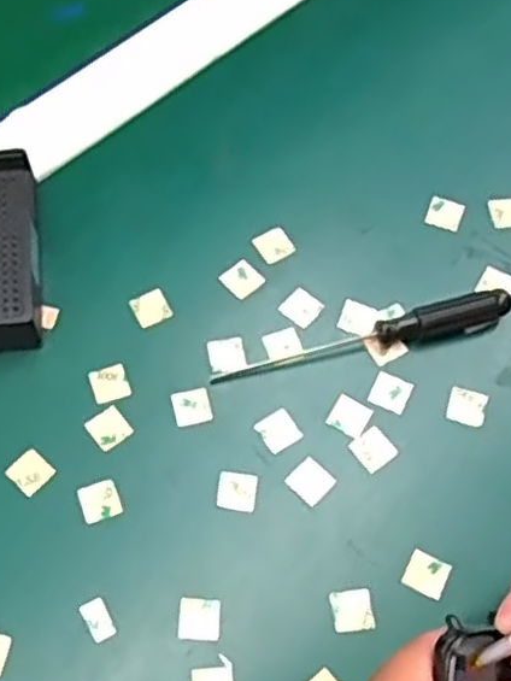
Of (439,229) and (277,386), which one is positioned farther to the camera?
(439,229)

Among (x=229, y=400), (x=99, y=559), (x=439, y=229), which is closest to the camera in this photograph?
(x=99, y=559)

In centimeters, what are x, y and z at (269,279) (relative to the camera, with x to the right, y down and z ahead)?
(0.6, -2.7, 37.8)

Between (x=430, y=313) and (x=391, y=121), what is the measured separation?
11.4 centimetres

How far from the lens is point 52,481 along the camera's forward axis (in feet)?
1.07

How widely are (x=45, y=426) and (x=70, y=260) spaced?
82 millimetres

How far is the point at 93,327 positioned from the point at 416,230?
15.8 centimetres

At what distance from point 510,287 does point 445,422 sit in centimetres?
7.5

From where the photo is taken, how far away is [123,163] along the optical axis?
399 millimetres

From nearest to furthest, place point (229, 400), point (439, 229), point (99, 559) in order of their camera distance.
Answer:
point (99, 559), point (229, 400), point (439, 229)

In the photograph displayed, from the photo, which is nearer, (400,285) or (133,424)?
(133,424)

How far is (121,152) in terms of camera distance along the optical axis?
40.2 cm

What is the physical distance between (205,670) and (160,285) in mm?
170

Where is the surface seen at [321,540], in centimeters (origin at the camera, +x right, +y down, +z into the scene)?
(2.7, 8.1, 32.3)

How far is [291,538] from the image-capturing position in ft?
1.06

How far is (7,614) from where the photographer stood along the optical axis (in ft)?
0.99

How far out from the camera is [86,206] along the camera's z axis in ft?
1.27

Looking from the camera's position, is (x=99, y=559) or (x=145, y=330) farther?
(x=145, y=330)

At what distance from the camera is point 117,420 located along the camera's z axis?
0.34 metres

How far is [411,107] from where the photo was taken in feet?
1.40

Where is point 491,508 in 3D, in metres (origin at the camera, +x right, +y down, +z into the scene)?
(0.096, 0.069, 0.333)

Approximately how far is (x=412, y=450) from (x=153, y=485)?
0.11 meters

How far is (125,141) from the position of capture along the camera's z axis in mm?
404
